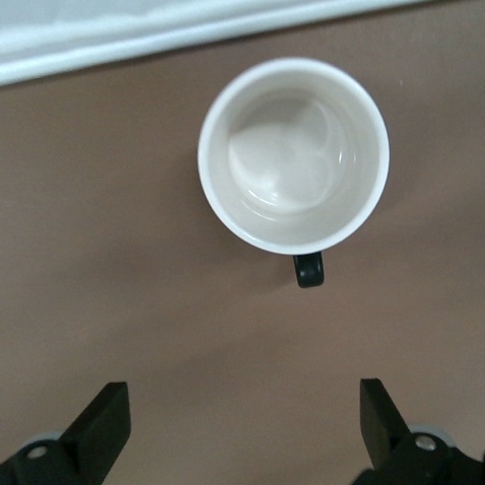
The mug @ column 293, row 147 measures 9.2 centimeters across.
